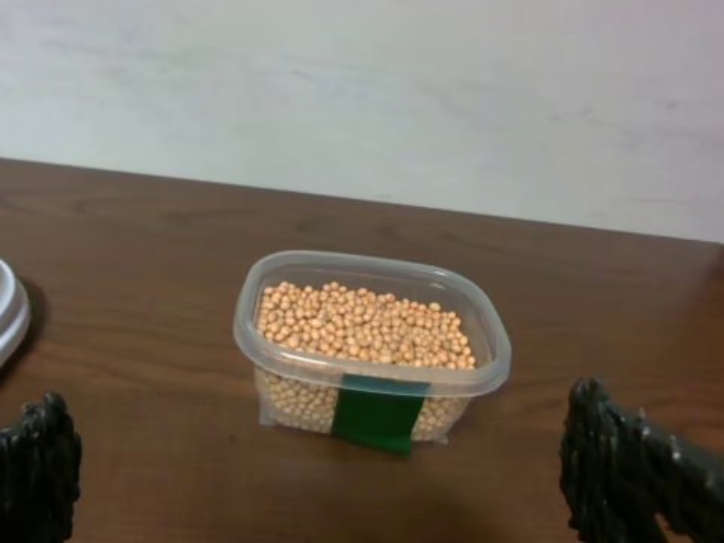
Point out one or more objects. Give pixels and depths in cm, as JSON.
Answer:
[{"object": "green label", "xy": [377, 418], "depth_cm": 28.0}]

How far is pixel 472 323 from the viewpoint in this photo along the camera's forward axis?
1.059 feet

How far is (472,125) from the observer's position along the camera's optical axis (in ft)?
1.991

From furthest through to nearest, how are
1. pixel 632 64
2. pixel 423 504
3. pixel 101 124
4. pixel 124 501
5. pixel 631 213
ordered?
pixel 631 213 > pixel 632 64 > pixel 101 124 > pixel 423 504 > pixel 124 501

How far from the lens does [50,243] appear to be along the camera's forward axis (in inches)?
16.73

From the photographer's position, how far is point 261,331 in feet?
0.930

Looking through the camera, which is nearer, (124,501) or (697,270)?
(124,501)

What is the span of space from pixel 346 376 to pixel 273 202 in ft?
1.204

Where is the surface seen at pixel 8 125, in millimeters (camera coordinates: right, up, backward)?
(-418, 173, -533)

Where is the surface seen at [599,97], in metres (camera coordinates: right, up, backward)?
(0.278, 0.206, -0.607)

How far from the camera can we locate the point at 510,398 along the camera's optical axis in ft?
1.202

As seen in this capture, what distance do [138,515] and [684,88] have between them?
0.704 m

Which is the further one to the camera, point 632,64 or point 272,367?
point 632,64

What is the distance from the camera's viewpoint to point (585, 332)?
1.530ft

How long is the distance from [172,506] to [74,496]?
17.5 cm

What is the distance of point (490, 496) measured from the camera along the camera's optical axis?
29.0 centimetres

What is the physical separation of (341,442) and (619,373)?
0.829 ft

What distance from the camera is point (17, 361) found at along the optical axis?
0.988 feet
